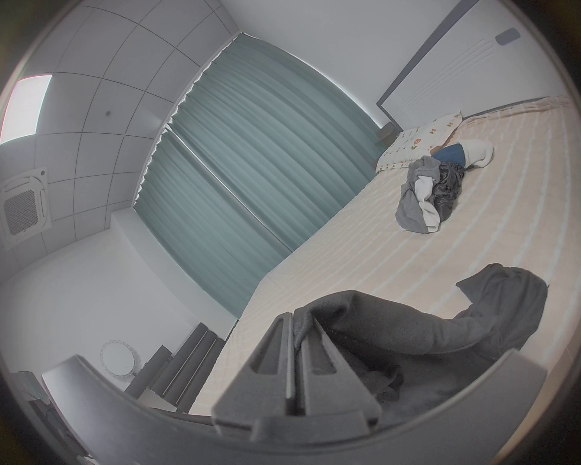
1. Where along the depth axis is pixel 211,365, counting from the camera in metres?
1.6 m
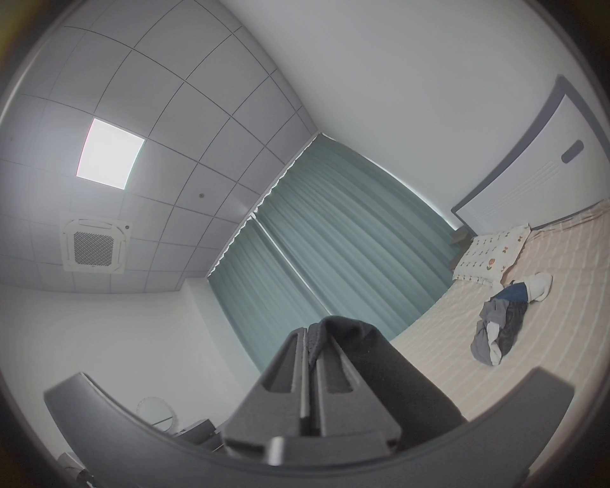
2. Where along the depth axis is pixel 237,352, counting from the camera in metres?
2.3 m
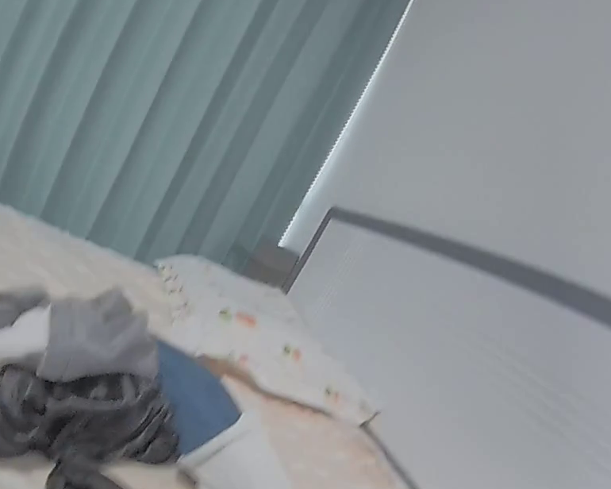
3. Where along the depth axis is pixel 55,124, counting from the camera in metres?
1.3 m
